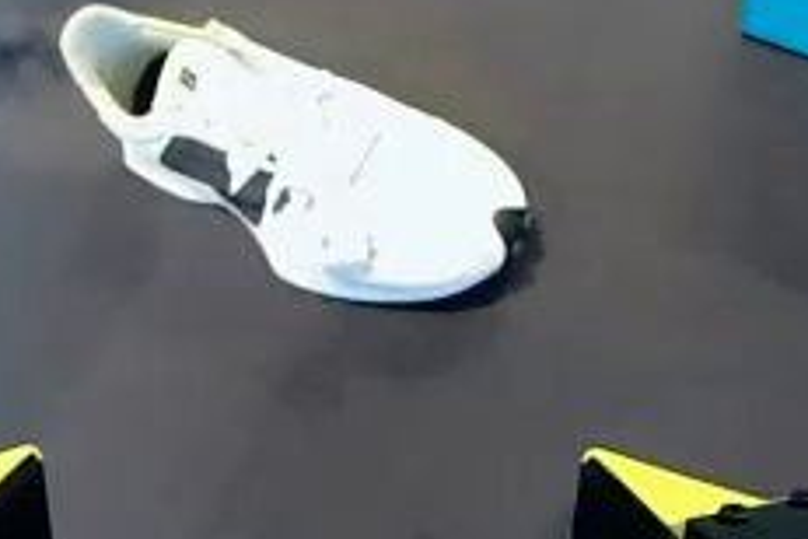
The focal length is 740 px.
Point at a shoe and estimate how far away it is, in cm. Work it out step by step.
Position in the image: (362, 194)
Opposite edges: (251, 232), (321, 71)
Size in the image = sqrt((321 - 251)^2 + (232 - 71)^2) = 176 px
True size ≈ 9.7 cm
Distance from the camera = focal length * true size / size in the image = 740 * 9.7 / 176 = 40.8 cm
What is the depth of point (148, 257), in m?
0.48
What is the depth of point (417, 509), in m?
0.35
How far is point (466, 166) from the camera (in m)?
0.36
